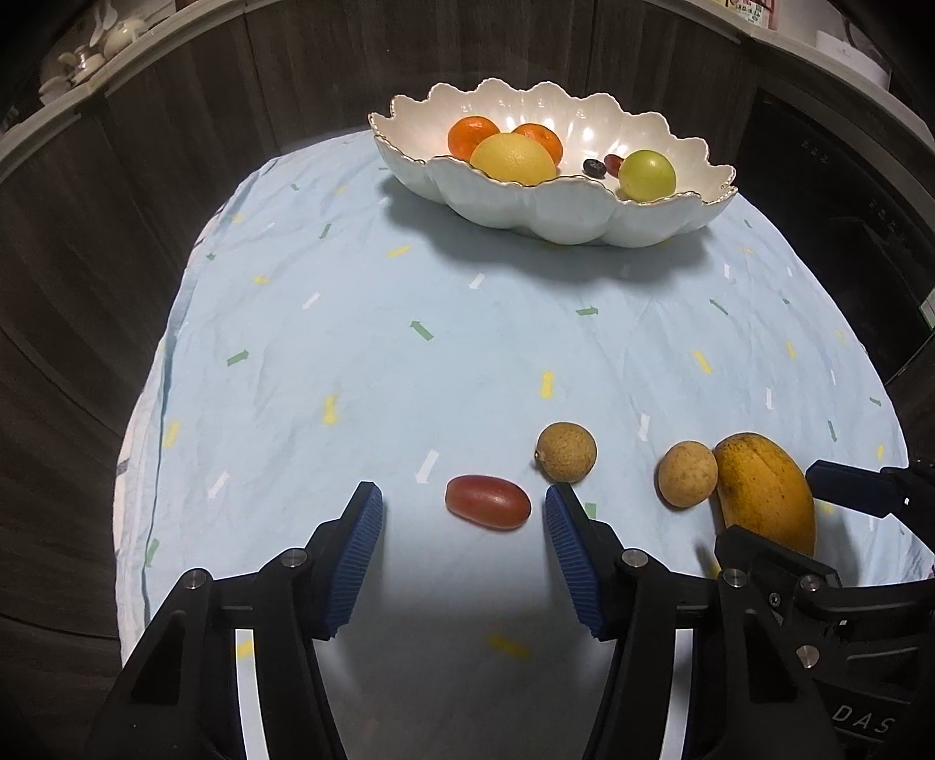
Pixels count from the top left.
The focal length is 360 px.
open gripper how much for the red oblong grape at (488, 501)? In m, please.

That'd be about 0.018 meters.

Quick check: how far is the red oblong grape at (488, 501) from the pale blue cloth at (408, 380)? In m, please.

0.066 meters

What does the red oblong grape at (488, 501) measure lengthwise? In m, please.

It comes to about 0.031 meters.

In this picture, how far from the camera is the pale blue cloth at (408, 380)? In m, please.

0.158 meters.

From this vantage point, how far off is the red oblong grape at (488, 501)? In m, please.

Looks like 0.118 meters.

